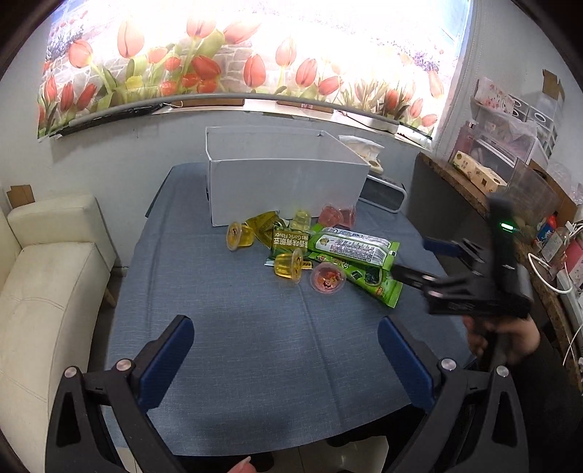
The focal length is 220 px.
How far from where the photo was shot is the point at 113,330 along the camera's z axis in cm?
20.0

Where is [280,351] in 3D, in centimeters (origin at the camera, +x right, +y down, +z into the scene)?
(-0.8, 11.3, 23.5)

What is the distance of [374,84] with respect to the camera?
530 mm

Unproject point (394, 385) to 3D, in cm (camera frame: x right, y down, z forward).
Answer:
(13.1, 16.5, 21.7)

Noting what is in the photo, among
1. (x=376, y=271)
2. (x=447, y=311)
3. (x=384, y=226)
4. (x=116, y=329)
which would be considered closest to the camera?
(x=447, y=311)

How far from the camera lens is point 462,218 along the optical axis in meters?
1.056

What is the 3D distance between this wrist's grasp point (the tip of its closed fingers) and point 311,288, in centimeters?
18.0

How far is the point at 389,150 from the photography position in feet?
2.288

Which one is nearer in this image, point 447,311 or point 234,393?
point 447,311

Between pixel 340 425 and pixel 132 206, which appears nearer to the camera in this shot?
pixel 340 425

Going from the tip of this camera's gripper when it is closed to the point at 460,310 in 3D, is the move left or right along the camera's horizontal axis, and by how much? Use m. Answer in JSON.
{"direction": "right", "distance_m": 0.153}

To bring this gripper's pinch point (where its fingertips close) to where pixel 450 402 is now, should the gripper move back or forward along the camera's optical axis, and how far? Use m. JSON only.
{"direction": "back", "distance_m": 0.087}

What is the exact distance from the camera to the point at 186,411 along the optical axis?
0.165 metres

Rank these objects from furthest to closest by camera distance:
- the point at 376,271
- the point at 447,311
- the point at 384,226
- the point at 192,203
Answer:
the point at 384,226 > the point at 192,203 > the point at 376,271 > the point at 447,311

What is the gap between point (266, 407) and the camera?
187 millimetres

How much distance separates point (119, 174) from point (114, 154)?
0.075 m

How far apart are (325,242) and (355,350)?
0.160m

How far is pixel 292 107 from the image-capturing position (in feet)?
2.245

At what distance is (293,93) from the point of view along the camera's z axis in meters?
0.522

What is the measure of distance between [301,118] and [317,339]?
60.2cm

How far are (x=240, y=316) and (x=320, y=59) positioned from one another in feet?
2.160

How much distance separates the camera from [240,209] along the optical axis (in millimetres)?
357

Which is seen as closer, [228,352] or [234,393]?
[234,393]

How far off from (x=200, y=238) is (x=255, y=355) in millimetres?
203

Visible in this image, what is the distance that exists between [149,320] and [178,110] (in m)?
0.579

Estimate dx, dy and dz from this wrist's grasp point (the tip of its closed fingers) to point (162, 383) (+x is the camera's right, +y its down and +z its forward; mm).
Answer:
(-50, 18, -63)

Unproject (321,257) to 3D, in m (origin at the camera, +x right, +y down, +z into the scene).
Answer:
(0.049, 0.009, 0.327)
